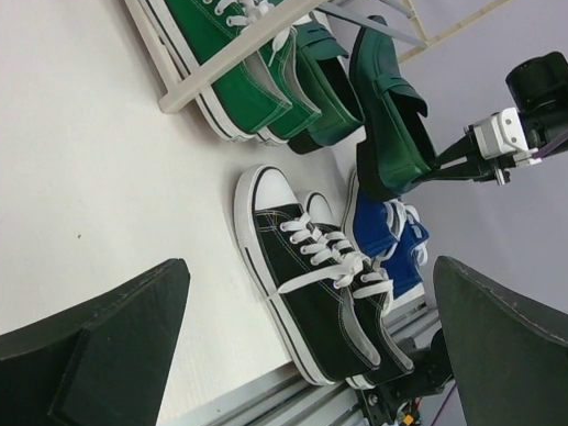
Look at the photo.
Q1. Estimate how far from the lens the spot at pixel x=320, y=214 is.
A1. Close to 54.9 cm.

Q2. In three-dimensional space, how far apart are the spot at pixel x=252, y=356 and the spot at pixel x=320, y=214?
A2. approx 20.4 cm

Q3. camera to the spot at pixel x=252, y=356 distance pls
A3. I'd say 42.1 cm.

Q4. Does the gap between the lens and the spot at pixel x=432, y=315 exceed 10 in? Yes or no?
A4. yes

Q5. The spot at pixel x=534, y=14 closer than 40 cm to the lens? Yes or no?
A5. no

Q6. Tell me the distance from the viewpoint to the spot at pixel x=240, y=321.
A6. 42.6 cm.

